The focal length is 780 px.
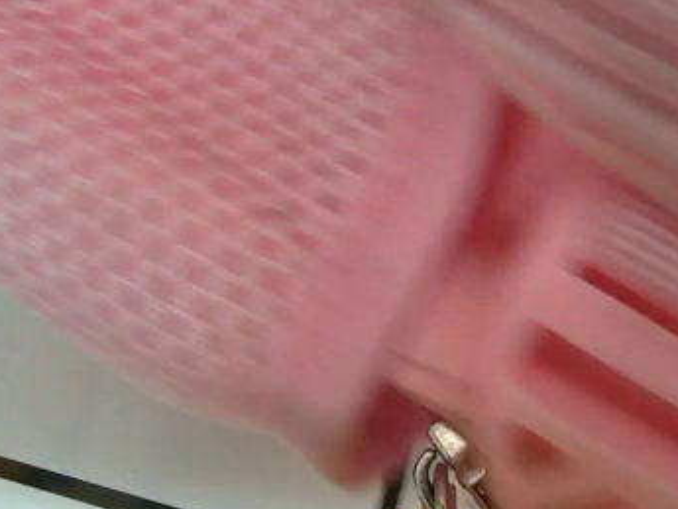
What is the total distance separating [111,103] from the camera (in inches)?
2.99

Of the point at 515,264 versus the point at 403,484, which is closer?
the point at 515,264

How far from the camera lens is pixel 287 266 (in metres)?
0.07

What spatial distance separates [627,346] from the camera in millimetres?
58

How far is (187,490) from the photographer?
0.492ft

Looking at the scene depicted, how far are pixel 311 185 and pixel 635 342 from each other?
31 millimetres

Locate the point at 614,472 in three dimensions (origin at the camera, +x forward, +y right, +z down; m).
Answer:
(0.058, 0.021, 0.017)

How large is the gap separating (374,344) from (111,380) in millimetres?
102

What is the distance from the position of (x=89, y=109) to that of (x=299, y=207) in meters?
0.02

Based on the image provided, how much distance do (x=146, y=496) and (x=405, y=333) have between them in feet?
0.34

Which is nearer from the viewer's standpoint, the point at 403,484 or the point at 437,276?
the point at 437,276

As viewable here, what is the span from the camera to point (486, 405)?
62mm

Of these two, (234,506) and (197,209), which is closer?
(197,209)

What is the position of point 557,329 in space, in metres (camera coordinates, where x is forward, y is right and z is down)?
(0.060, 0.017, 0.006)

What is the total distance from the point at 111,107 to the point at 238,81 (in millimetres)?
13

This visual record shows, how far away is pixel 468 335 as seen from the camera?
64 mm

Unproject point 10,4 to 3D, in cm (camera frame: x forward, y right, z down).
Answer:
(8.0, -3.1, -2.4)

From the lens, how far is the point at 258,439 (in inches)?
5.85

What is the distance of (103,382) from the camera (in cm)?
15.6

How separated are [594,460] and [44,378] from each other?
0.414ft

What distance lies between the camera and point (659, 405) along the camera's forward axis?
2.29 inches
